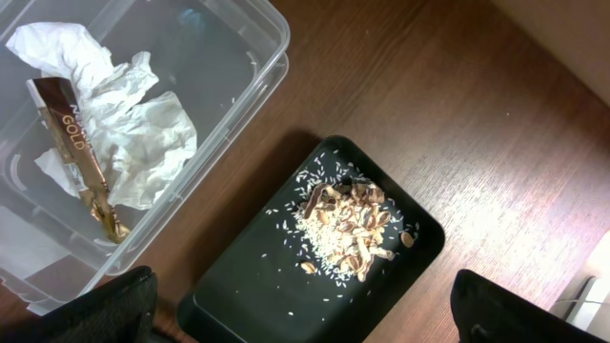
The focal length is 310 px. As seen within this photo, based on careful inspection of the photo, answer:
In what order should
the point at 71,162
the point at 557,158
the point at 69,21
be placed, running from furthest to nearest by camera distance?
the point at 557,158 > the point at 69,21 > the point at 71,162

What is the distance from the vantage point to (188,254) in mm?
360

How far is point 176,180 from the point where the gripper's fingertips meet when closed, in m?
0.230

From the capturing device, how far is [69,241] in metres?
0.335

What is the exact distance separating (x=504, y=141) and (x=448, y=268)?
0.180 m

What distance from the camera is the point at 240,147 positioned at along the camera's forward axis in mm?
361

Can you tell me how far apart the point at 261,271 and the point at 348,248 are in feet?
0.352

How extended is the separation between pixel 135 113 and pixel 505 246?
0.479 metres

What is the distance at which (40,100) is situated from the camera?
0.899ft

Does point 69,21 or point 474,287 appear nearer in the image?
point 474,287

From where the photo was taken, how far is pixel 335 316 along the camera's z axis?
38.2cm

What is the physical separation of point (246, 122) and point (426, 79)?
0.227 meters

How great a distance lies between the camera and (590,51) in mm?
367

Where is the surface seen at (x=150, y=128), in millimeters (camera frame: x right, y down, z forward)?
(-160, -45, 325)

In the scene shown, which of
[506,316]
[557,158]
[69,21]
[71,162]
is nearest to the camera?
[506,316]

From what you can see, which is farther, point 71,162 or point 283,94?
point 283,94

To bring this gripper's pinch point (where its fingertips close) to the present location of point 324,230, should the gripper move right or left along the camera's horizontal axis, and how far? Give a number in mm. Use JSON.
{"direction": "right", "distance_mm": 27}

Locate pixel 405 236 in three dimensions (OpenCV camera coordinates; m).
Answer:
(0.128, 0.082, 0.382)

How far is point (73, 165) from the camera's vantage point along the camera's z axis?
0.983 ft

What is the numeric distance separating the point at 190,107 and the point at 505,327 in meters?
0.350

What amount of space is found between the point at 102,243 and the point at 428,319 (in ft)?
1.335

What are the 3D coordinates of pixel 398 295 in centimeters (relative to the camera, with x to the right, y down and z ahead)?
(11.2, 14.6, 35.8)

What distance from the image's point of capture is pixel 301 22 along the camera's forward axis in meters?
0.363

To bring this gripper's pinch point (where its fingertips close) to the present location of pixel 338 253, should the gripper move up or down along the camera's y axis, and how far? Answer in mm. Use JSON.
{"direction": "down", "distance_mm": 66}

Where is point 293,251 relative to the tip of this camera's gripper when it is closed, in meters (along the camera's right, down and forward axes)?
(-0.011, 0.062, 0.276)

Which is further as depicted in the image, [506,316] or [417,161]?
[417,161]

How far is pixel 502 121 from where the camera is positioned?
1.299ft
